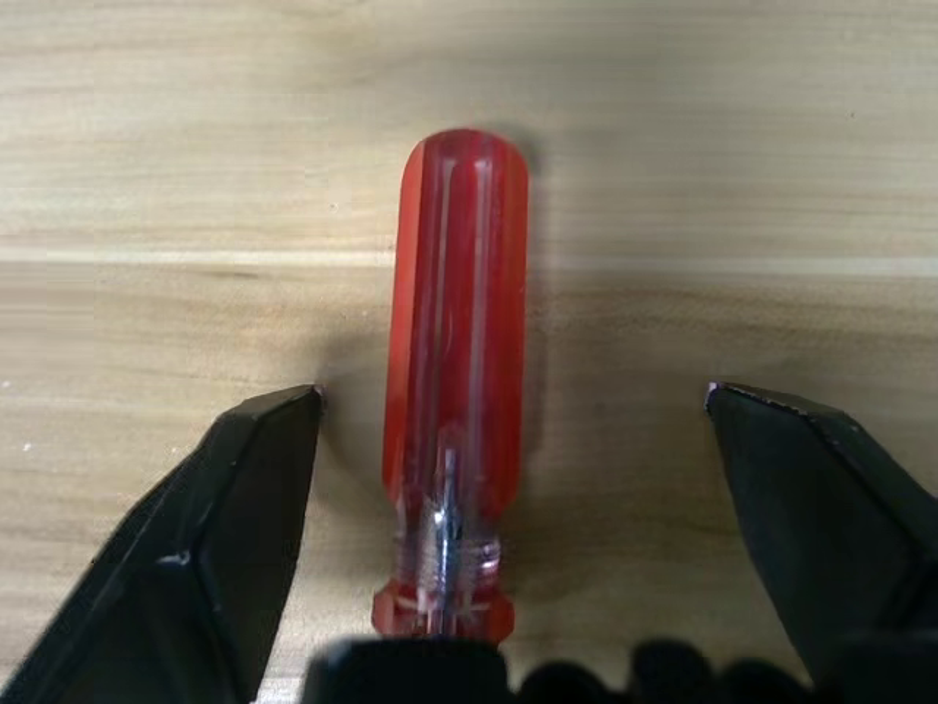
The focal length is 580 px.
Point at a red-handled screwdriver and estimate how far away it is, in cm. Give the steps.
Pixel: (453, 382)
Edges: (388, 380), (522, 388)
Apparent size = sqrt((522 - 388)^2 + (388 - 380)^2) = 134 px
Physical size ≈ 2.2 cm
Distance from the camera = focal length * physical size / apparent size = 580 * 2.2 / 134 = 9.5 cm
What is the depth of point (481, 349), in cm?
9.3
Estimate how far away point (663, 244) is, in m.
0.11
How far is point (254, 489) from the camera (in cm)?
7.2
